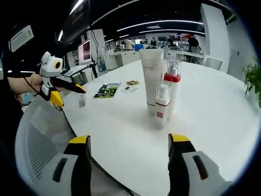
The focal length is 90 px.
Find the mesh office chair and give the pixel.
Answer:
[37,131]

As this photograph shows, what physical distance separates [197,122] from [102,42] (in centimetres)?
473.9

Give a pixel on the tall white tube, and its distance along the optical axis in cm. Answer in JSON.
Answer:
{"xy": [151, 79], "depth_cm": 20.8}

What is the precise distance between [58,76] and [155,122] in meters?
0.359

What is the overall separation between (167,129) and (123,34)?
5980 millimetres

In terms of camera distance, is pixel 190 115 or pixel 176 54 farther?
pixel 176 54

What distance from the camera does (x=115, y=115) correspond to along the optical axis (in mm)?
286

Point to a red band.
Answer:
[162, 105]

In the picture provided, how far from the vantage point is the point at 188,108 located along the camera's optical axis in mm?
249

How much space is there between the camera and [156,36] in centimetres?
421.5

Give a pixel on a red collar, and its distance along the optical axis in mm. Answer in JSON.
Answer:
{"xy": [172, 77], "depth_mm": 166}

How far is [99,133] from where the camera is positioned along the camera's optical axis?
22.9 centimetres

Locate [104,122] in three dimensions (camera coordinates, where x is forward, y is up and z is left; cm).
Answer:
(26.2, -8.0, 8.1)

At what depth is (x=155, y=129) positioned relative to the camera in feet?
0.700

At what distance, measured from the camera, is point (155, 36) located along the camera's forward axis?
4281 millimetres

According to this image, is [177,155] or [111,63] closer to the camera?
[177,155]

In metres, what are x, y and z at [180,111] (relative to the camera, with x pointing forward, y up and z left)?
(0.246, -0.043, -0.169)

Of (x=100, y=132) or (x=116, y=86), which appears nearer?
(x=100, y=132)

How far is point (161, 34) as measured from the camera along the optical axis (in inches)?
158.52

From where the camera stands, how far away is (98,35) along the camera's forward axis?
11.131 ft

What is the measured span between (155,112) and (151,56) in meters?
0.130
